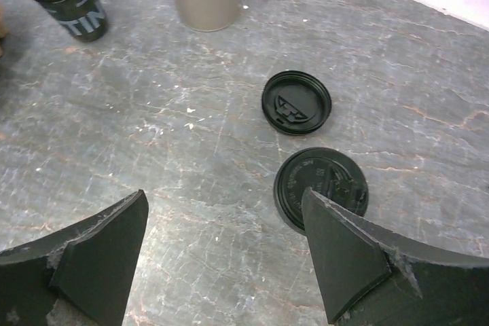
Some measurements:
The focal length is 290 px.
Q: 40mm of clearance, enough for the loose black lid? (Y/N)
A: N
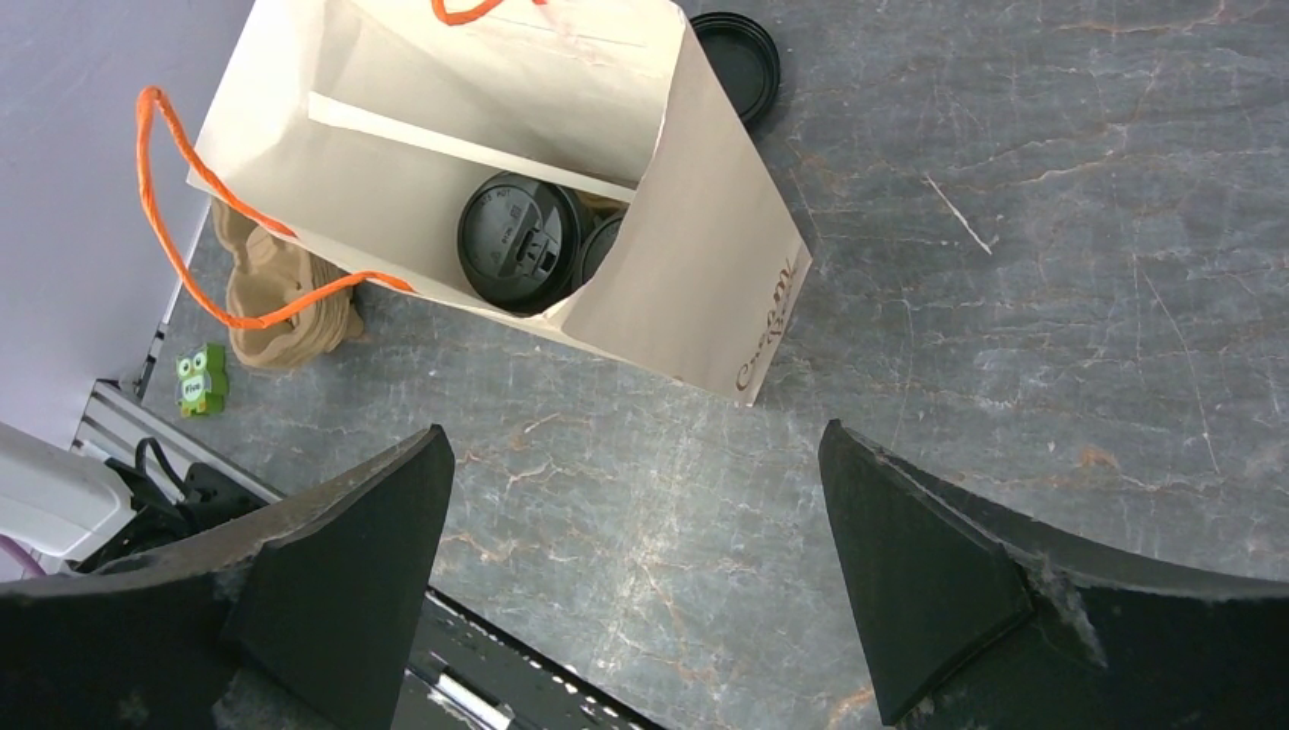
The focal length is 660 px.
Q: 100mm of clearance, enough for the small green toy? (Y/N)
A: Y
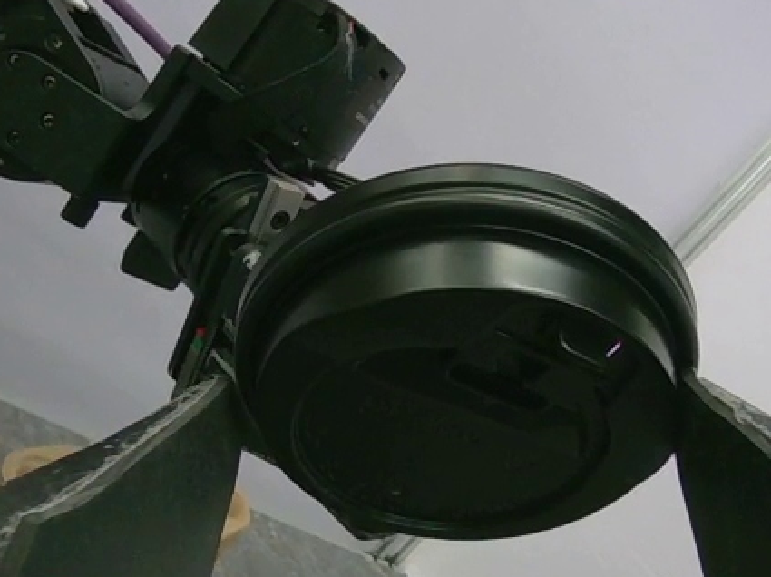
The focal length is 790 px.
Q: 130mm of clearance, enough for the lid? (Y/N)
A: Y
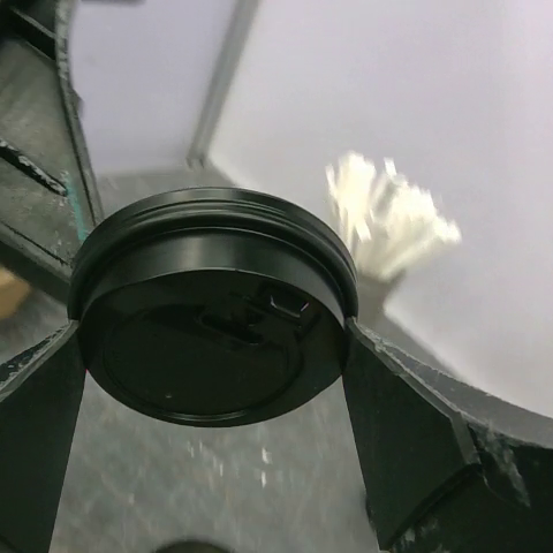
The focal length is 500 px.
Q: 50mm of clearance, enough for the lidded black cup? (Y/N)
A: N
